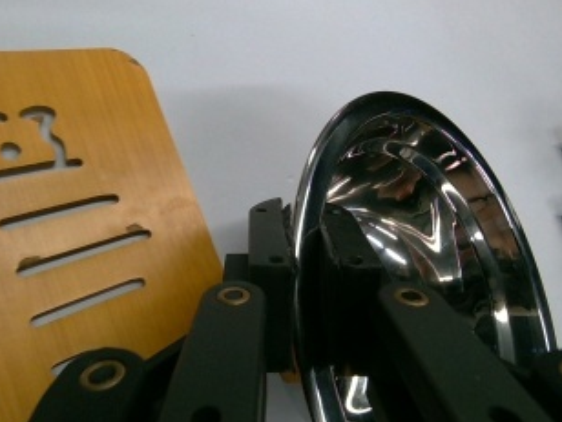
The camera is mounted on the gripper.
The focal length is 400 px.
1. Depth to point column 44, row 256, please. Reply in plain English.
Relative to the camera, point column 44, row 256 sits at a depth of 117 mm.
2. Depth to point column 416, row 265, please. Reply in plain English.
Relative to the camera, point column 416, row 265 sits at a depth of 181 mm.
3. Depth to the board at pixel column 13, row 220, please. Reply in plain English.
Relative to the camera, the board at pixel column 13, row 220 sits at a depth of 117 mm.
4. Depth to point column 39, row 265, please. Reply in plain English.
Relative to the camera, point column 39, row 265 sits at a depth of 117 mm.
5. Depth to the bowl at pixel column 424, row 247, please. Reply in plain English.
Relative to the camera, the bowl at pixel column 424, row 247 sits at a depth of 184 mm.
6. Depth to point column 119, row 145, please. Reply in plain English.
Relative to the camera, point column 119, row 145 sits at a depth of 140 mm.
